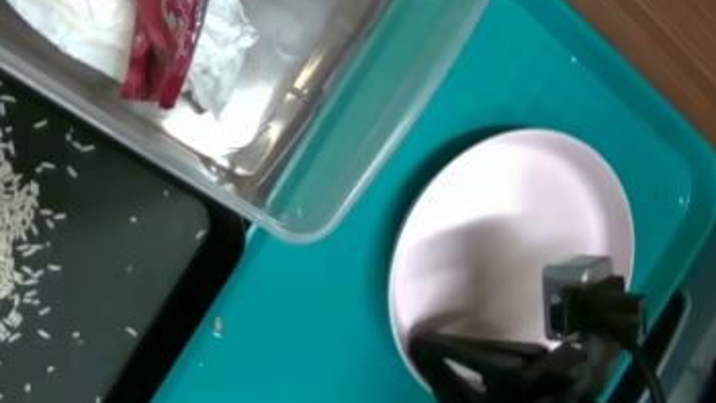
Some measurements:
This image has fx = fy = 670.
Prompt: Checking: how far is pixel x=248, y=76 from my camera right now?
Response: 35.7 centimetres.

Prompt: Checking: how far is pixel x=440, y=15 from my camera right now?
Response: 30.5 centimetres.

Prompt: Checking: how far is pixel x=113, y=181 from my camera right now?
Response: 34.4 centimetres.

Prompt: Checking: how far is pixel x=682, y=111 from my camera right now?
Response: 49.0 centimetres.

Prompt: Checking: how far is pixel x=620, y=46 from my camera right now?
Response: 45.9 centimetres.

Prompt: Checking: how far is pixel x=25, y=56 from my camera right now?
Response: 29.1 centimetres.

